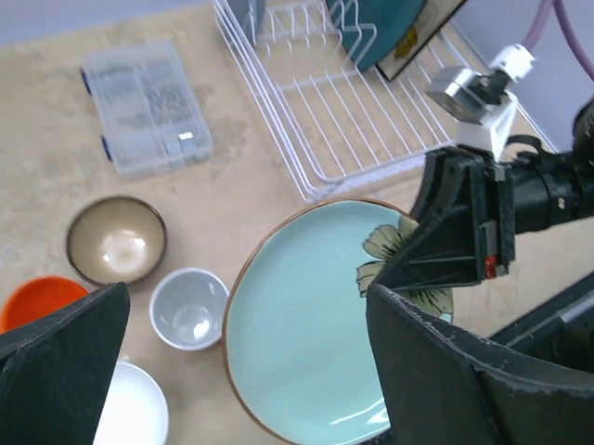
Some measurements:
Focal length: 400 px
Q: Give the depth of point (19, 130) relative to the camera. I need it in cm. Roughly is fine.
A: 53 centimetres
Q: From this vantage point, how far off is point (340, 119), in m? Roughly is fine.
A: 0.66 metres
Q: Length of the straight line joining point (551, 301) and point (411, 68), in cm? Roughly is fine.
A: 45 centimetres
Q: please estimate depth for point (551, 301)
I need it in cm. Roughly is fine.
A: 62 centimetres
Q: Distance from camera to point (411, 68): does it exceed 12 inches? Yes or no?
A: yes
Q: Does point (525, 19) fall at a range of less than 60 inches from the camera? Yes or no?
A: yes
